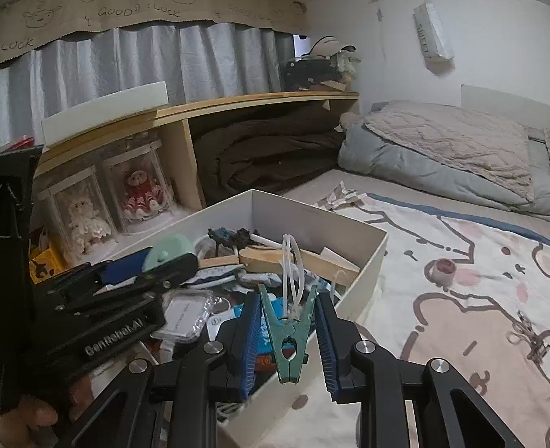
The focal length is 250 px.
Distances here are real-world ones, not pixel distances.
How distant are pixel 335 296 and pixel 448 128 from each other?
2.799 ft

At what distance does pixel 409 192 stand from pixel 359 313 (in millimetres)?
577

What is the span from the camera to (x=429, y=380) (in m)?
0.055

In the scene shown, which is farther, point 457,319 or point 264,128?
point 264,128

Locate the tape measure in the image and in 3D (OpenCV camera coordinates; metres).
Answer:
[165, 253], at (-0.087, 0.023, 0.186)

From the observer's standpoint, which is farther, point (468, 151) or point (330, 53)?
point (330, 53)

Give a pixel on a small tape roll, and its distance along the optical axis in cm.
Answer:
[443, 269], 35.3 cm

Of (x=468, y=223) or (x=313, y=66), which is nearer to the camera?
(x=468, y=223)

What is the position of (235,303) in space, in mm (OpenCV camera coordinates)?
(-47, 92, 283)

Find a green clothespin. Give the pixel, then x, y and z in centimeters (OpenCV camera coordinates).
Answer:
(288, 332), at (0.6, 4.9, 10.7)

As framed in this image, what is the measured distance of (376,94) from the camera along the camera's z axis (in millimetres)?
1127

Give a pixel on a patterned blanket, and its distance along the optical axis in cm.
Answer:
(490, 309), 26.8 cm

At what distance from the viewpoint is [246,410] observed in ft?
0.438

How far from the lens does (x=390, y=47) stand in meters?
0.945

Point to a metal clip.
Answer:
(531, 341)

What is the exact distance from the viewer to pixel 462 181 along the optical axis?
2.134 ft

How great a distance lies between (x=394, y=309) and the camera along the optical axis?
32.5 centimetres

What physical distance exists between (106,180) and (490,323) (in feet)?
2.756

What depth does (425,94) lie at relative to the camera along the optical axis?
0.952 m

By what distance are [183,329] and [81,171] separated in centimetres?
46.4

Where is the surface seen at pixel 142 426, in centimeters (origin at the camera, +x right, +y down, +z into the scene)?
(-3.7, 5.4, 4.4)

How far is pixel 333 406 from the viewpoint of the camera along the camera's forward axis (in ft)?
0.685
